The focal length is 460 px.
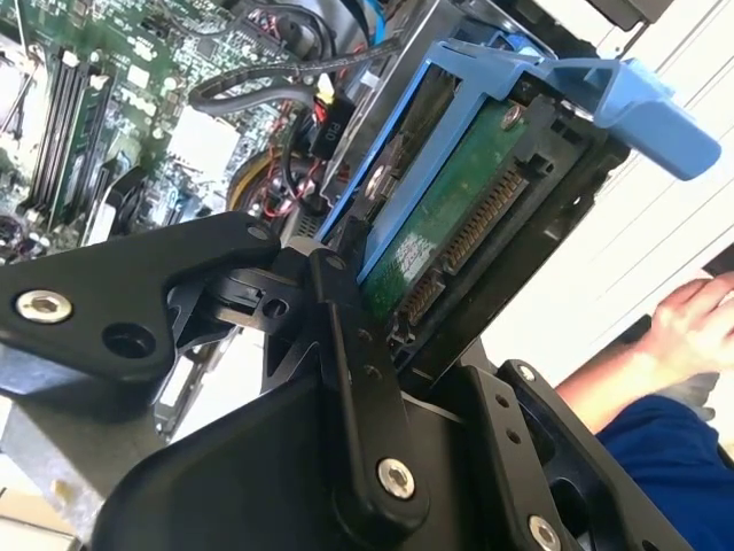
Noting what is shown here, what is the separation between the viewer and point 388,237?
12.7 centimetres

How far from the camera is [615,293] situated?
1.464ft

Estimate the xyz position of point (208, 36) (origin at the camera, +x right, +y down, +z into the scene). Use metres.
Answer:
(-0.110, -0.166, 0.315)

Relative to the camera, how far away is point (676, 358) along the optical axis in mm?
449

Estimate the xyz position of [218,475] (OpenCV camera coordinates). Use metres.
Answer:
(-0.020, 0.027, 0.060)

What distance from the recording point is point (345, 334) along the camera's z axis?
89 mm

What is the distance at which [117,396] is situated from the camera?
0.064 metres

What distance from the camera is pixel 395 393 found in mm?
81

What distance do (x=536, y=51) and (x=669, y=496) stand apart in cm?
66.0

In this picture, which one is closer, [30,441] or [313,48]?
[30,441]

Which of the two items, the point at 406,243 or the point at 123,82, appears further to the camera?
the point at 123,82

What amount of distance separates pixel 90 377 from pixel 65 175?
36.7 cm

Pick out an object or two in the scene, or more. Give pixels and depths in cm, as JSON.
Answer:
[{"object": "connector", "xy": [458, 235], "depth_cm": 10.3}]

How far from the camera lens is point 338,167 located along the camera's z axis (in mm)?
234

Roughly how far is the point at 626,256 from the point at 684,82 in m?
0.154

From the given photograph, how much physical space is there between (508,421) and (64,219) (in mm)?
415

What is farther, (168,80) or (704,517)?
(704,517)

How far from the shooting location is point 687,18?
31.6 centimetres
